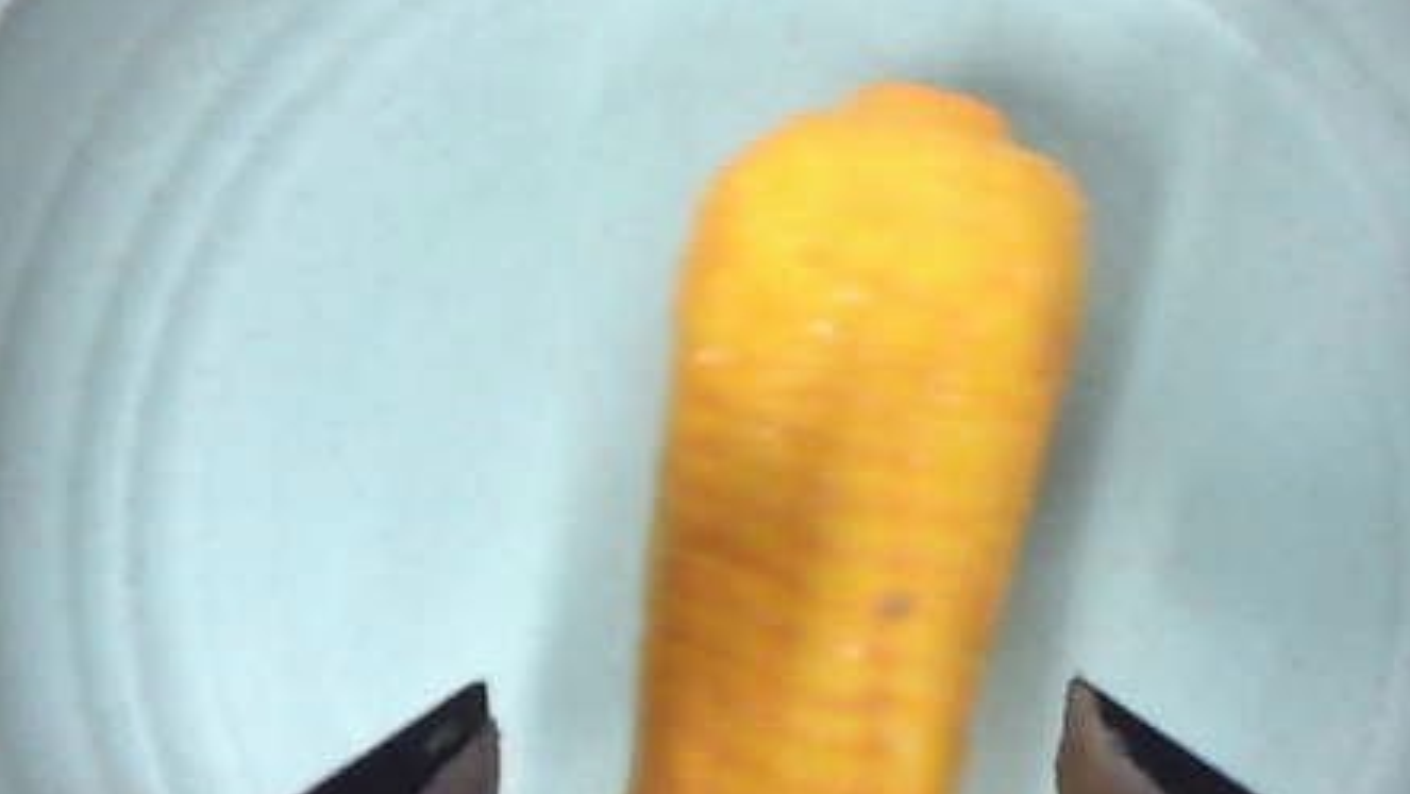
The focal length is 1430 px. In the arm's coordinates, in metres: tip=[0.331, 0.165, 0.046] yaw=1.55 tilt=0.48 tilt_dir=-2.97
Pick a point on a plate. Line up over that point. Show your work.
Plate: pixel (119, 320)
Spot straight below the gripper: (780, 720)
Error right in the image: about -0.079 m
Error up in the image: about 0.042 m
Image right, in the arm's axes = (cos(yaw), sin(yaw)) = (cos(1.55), sin(1.55)) = (0.021, 1.000)
Image up, in the arm's axes = (-sin(yaw), cos(yaw)) = (-1.000, 0.021)
Move = error right * image right + error up * image up = -0.079 * (0.021, 1.000) + 0.042 * (-1.000, 0.021) = (-0.044, -0.078) m
Target = tip + move = (0.331, 0.165) + (-0.044, -0.078) = (0.287, 0.087) m
Length of the move = sqrt((-0.044)^2 + (-0.078)^2) = 0.090 m
Lined up already (within 0.02 m)? 0.090 >= 0.02, so no
